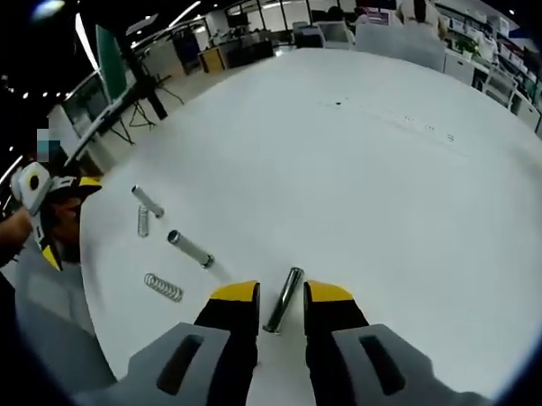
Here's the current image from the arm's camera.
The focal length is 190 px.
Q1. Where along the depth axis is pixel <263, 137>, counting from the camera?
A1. 288 mm

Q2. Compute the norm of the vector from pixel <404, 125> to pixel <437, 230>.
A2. 188 mm

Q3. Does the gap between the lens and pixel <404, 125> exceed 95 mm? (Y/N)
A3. Y

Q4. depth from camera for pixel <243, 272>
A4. 168 mm

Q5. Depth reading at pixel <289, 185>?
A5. 217 mm

